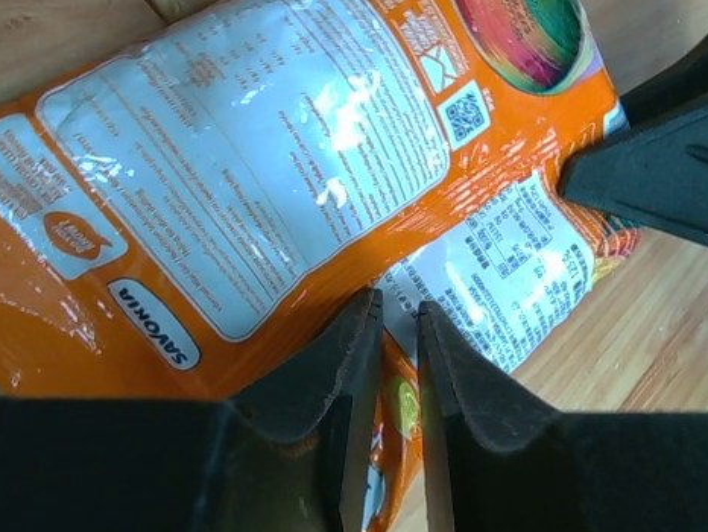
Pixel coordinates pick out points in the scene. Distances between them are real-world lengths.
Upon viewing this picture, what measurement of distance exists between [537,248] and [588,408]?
0.346 ft

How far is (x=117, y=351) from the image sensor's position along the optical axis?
0.380ft

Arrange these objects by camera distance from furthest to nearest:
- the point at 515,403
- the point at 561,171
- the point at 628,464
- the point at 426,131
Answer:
the point at 561,171 → the point at 426,131 → the point at 515,403 → the point at 628,464

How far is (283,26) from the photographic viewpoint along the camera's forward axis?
11.7cm

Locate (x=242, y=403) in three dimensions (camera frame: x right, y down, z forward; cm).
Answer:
(-1.5, 1.9, 8.3)

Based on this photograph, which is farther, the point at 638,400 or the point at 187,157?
the point at 638,400

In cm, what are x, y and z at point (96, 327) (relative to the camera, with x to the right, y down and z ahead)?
(-4.8, 1.1, 11.4)

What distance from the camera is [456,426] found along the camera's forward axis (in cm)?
7.0

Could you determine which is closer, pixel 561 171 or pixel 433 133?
pixel 433 133

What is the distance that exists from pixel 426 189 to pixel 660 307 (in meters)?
0.176

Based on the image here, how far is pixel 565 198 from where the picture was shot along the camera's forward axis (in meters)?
0.158

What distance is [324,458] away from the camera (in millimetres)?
71

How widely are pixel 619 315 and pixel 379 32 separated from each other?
0.560 ft

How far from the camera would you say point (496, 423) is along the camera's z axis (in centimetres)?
7.4

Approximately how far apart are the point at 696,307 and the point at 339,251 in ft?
0.753

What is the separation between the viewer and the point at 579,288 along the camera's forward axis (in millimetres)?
165

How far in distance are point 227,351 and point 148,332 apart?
0.050 ft

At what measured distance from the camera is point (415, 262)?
5.60 inches

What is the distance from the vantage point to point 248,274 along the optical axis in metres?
0.120

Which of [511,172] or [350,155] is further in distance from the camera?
[511,172]

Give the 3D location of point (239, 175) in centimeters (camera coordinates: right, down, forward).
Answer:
(-2.2, -1.8, 11.6)

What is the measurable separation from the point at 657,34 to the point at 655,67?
0.015m

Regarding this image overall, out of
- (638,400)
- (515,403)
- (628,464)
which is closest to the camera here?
(628,464)
